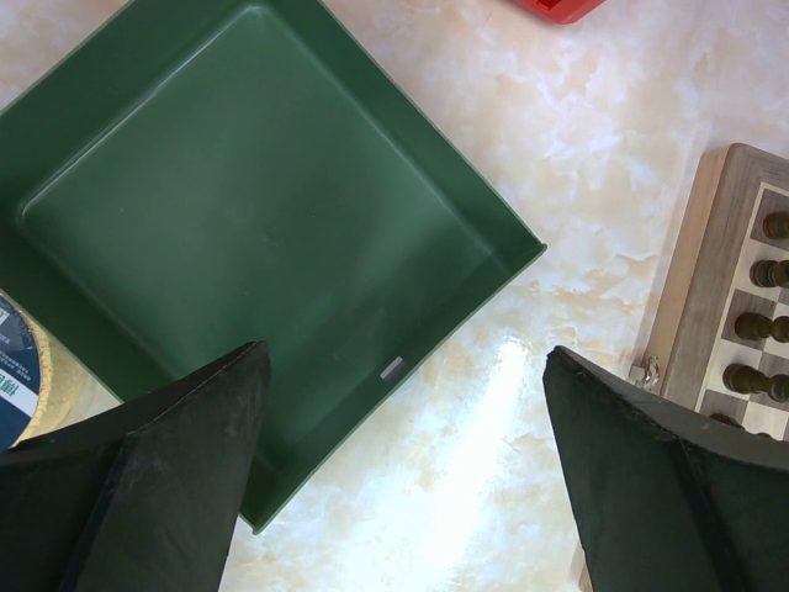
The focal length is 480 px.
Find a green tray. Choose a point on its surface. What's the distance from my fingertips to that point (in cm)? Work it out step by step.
Where the fingertips would meet: pixel (403, 359), depth ≈ 14.9 cm
Green tray: pixel (247, 222), depth ≈ 26.2 cm
Forward = object depth - fingertip depth = 26.2 - 14.9 = 11.3 cm
Right of the fingertips ≈ -8.5 cm
Down from the fingertips ≈ -6.0 cm
Straight-line distance = √(forward² + right² + down²) = √(11.3² + (-8.5)² + (-6.0)²) = 15.4 cm
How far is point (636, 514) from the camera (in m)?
0.089
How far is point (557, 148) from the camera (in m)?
0.287
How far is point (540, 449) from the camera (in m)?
0.293
